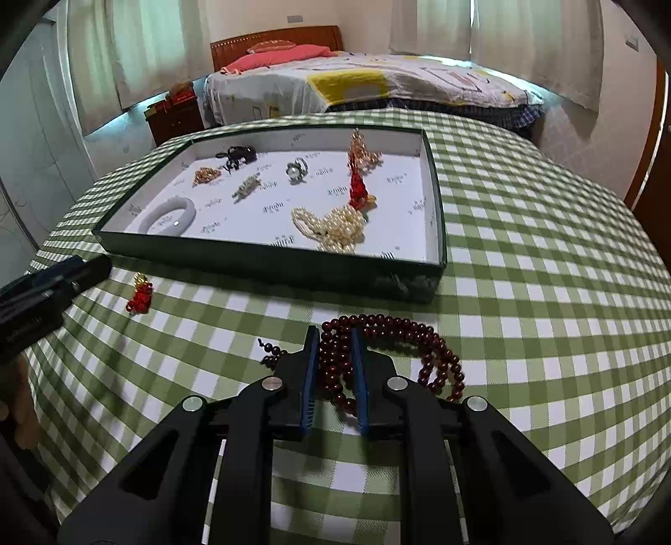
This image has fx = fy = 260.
**How much distance separates the camera from pixel x=156, y=290? (in inches)**
roughly 6.6 inches

**Estimate the camera's range to pixel x=160, y=160. (in inches)**
roughly 15.1 inches

**Please tell me the depth of pixel x=207, y=126 as seen from the camera. (in inches)**
roughly 74.3 inches

**Estimate the camera's range to pixel x=258, y=199. (in inches)**
roughly 9.2 inches

